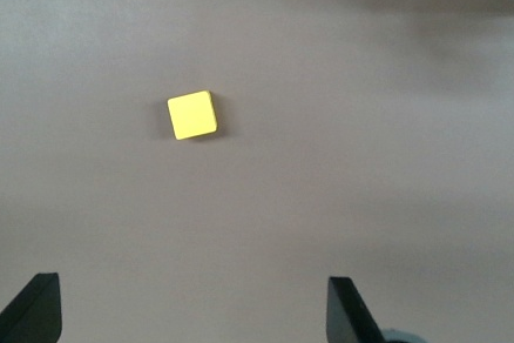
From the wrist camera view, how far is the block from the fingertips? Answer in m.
0.383
